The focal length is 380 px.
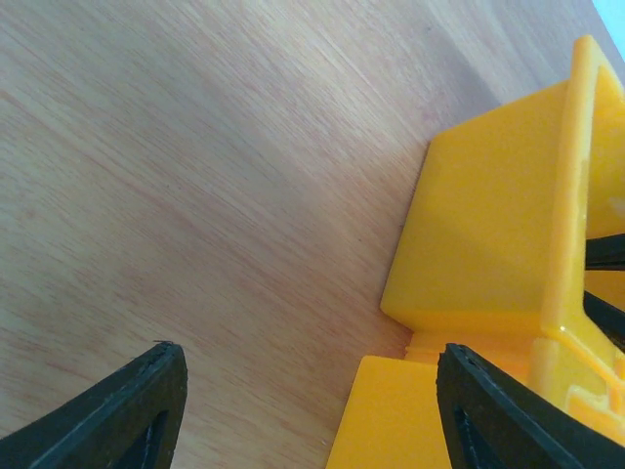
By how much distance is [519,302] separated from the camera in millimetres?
112

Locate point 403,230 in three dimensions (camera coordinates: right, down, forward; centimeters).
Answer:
(4.4, -0.1, 18.0)

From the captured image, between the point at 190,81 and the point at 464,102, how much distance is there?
0.168m

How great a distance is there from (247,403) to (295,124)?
0.106 meters

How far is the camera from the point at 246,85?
0.480ft

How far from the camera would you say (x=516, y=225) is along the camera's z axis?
129mm

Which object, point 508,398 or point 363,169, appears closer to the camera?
point 508,398

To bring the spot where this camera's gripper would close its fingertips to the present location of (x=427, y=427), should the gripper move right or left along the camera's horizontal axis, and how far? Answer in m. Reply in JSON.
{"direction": "right", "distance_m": 0.038}

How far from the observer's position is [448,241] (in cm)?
15.1

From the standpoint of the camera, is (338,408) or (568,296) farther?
(338,408)

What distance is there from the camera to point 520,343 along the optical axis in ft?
0.366

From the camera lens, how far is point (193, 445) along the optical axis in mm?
116

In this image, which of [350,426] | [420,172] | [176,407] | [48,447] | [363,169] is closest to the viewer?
[48,447]

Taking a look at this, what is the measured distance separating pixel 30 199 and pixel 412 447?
0.447 feet

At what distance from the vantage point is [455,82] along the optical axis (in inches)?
8.97

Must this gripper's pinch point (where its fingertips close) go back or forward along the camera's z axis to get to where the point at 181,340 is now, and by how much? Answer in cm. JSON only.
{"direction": "forward", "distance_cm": 2.3}

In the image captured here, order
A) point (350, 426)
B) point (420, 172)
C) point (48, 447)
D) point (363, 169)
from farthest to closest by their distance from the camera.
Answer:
1. point (420, 172)
2. point (363, 169)
3. point (350, 426)
4. point (48, 447)

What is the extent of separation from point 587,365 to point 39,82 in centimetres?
17.3

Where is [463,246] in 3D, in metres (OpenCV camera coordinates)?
(0.058, 0.006, 0.143)

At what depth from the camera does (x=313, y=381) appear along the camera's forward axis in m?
0.142

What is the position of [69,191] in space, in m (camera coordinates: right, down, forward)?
(-0.068, -0.012, 0.108)

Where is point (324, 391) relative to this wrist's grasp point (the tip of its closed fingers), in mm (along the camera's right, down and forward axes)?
(5, 27, 49)

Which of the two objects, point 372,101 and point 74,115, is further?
point 372,101

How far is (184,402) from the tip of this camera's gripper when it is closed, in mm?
35

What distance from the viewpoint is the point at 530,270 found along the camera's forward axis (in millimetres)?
115

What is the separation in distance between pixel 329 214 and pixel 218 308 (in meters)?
0.060

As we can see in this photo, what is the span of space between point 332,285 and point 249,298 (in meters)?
0.037
